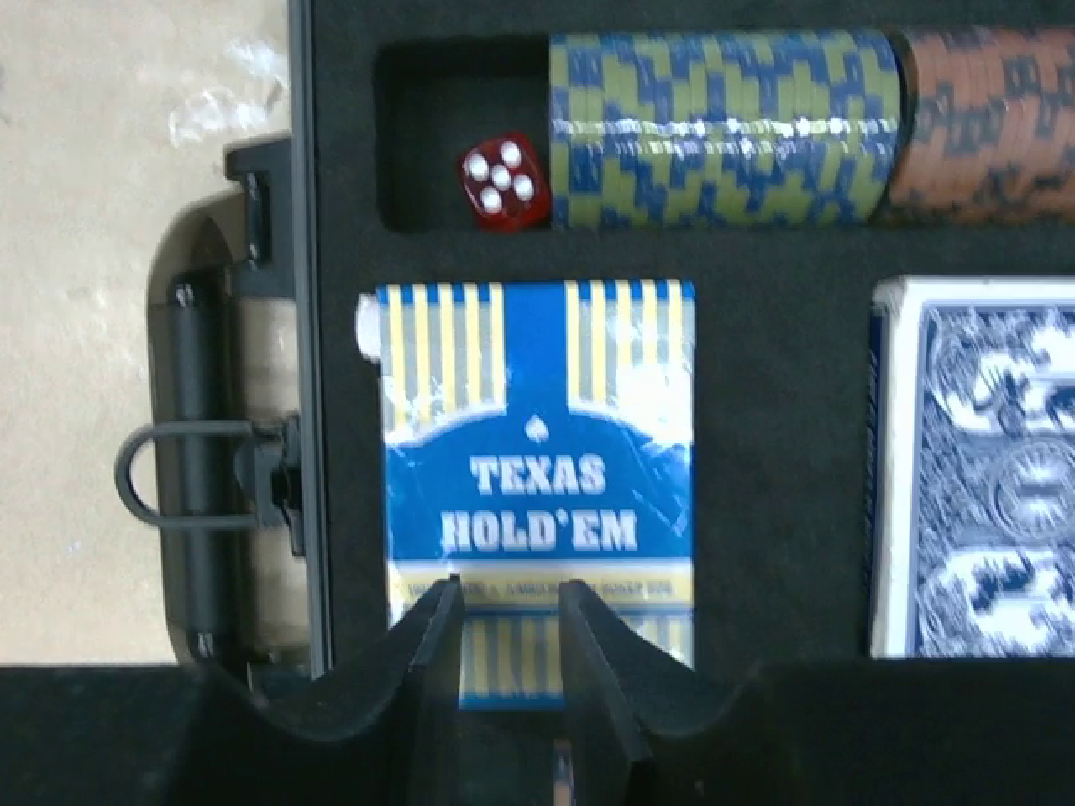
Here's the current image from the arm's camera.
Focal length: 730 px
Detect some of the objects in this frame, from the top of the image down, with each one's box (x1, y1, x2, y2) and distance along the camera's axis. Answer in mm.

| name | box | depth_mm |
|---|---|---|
| red die | [460, 133, 551, 232] | 162 |
| blue Texas Hold'em box | [359, 280, 695, 709] | 152 |

